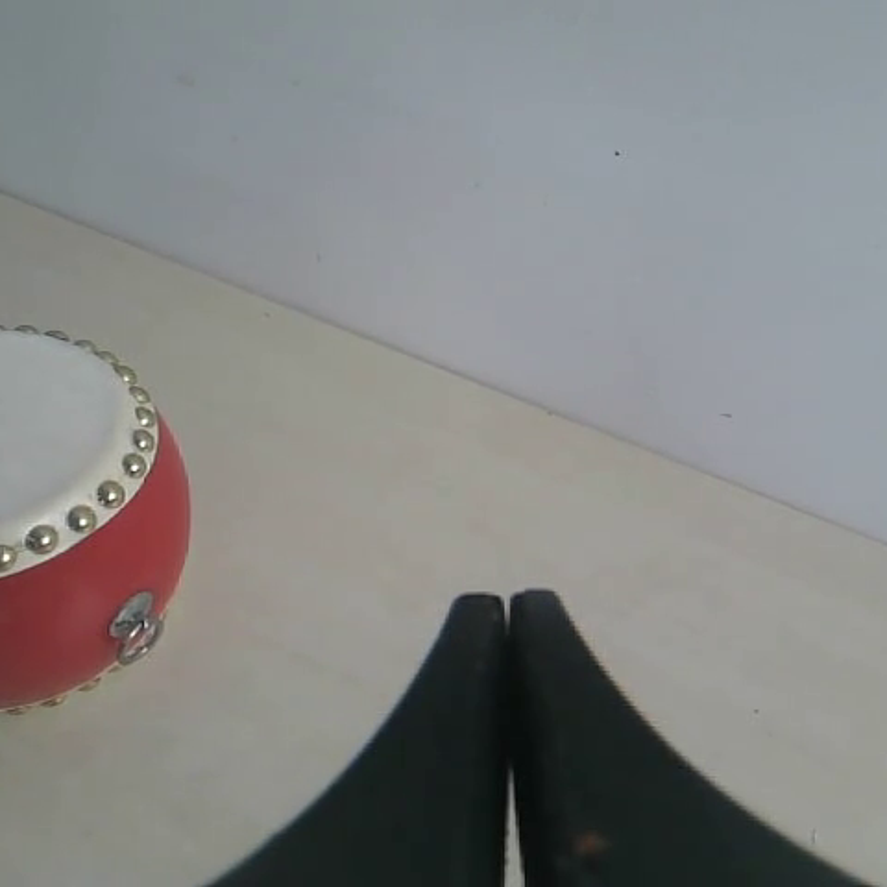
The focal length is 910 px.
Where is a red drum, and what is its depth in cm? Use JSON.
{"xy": [17, 520], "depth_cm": 30.4}
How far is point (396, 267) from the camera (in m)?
0.529
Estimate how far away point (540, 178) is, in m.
0.455
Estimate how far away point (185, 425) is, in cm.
48.8
